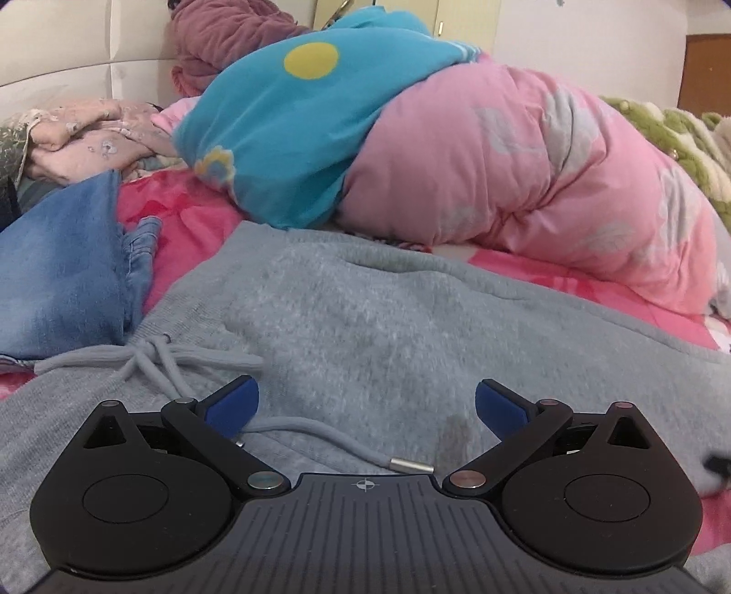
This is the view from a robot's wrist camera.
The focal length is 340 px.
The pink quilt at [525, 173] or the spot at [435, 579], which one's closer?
the spot at [435, 579]

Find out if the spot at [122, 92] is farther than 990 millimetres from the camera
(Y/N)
N

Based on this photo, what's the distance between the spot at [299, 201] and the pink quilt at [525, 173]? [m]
0.215 metres

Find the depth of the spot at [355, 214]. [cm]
30.7 centimetres

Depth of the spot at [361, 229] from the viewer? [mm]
318 millimetres

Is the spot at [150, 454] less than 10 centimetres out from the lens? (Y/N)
Y

